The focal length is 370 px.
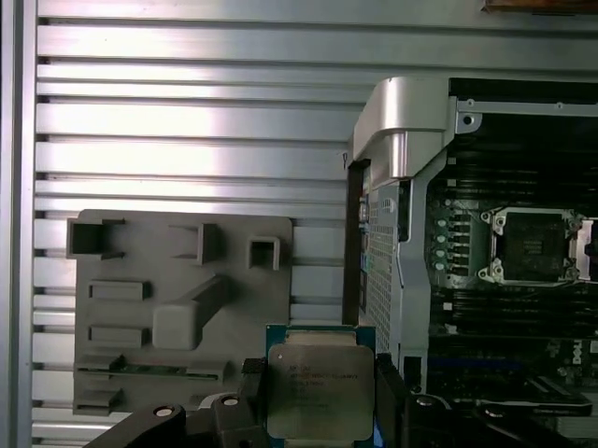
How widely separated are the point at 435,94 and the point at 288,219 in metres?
0.202

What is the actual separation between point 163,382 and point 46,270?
6.67 inches

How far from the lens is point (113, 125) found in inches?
14.95

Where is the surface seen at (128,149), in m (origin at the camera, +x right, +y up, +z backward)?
(-0.174, 0.081, -0.380)

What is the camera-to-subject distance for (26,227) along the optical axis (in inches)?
15.07

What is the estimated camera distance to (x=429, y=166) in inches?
8.66

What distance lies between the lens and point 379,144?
0.810 feet

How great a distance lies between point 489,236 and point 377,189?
14.0 centimetres

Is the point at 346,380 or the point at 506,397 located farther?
the point at 506,397

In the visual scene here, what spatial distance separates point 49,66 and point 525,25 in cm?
49.1

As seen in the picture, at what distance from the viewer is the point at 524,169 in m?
0.350

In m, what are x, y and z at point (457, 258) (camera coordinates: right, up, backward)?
(0.154, -0.029, -0.354)

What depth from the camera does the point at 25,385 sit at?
38.6 cm

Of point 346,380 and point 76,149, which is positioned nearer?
point 346,380

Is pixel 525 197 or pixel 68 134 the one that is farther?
pixel 68 134

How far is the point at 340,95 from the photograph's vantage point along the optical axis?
376 millimetres

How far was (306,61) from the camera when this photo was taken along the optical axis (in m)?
0.375

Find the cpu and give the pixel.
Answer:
(319,391)
